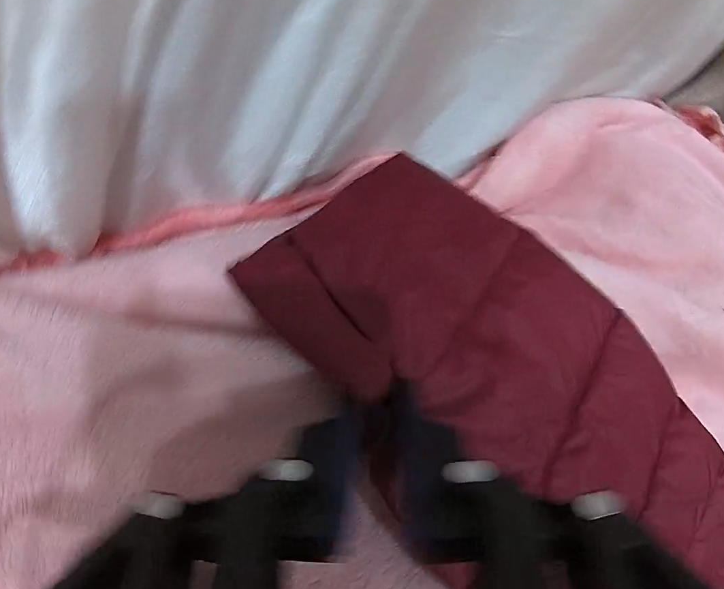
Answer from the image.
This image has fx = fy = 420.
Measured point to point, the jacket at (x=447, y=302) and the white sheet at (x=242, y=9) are 0.116 m apart.
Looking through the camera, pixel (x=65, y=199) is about 0.113 m away.
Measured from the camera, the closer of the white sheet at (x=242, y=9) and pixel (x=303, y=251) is the white sheet at (x=242, y=9).
